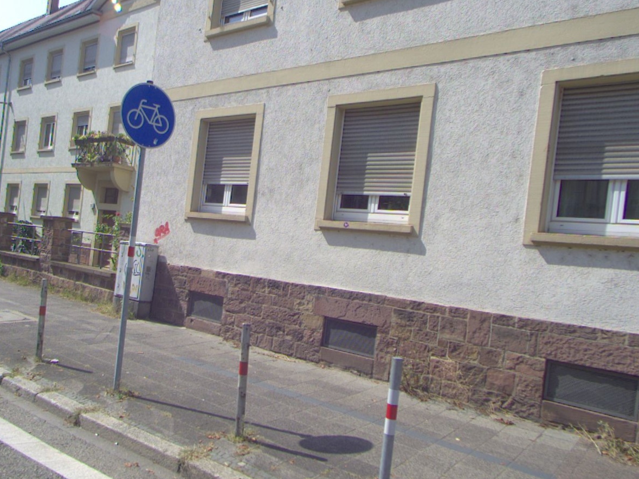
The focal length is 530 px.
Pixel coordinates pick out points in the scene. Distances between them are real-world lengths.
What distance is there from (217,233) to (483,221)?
13.5 ft

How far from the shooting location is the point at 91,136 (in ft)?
62.4

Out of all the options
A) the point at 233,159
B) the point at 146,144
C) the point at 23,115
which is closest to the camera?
the point at 146,144

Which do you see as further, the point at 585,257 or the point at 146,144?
the point at 585,257

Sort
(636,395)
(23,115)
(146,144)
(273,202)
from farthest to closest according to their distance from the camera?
(23,115), (273,202), (636,395), (146,144)

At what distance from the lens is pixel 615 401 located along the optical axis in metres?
5.61

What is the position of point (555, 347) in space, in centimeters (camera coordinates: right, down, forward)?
(237, 107, 583)

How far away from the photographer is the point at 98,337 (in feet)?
23.6

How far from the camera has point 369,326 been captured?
697 centimetres

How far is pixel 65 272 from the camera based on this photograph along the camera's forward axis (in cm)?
1091

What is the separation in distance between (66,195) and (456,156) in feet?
64.7

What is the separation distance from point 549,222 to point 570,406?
184 centimetres

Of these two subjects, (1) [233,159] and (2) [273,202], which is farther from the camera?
(1) [233,159]

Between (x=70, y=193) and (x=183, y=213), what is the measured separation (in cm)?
1531

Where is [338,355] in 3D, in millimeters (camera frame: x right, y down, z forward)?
(234, 1476, 7116)

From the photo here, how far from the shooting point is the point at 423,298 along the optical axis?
21.9 ft

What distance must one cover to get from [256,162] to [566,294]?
4527mm

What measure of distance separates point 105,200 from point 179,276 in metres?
13.4

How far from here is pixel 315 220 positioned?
7.58 meters

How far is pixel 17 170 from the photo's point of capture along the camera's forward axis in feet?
80.1

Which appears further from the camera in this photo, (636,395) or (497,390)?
(497,390)

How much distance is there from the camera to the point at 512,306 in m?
6.13

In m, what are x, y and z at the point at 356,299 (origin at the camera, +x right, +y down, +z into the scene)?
(0.46, 0.75, 7.09)
